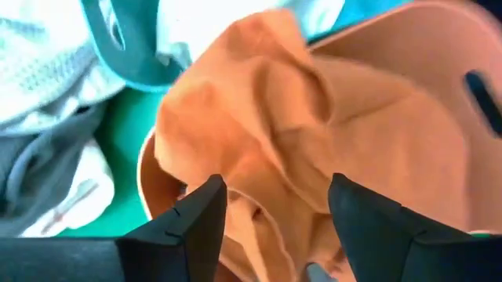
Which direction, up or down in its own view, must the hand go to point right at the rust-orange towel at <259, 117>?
Up in the wrist-cam view.

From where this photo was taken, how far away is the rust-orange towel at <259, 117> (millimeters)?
138 mm or so.

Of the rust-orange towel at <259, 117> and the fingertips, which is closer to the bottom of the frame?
The fingertips are nearer the bottom of the frame than the rust-orange towel at <259, 117>.

